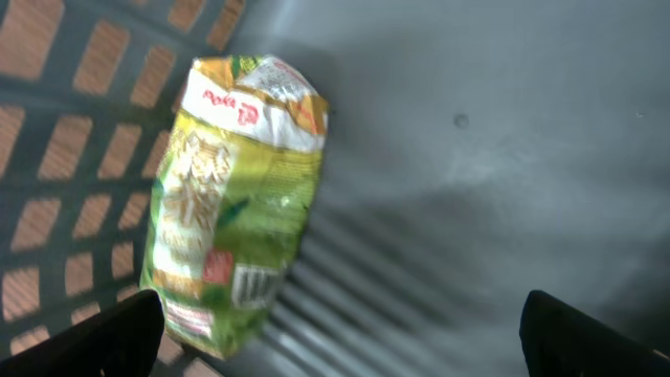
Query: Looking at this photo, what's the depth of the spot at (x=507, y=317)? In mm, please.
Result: 166 mm
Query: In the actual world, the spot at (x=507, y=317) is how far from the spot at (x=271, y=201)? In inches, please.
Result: 5.1 in
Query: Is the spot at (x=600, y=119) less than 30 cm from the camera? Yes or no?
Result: yes
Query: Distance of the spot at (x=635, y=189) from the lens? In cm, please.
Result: 14.9 cm
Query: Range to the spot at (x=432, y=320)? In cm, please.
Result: 17.4 cm
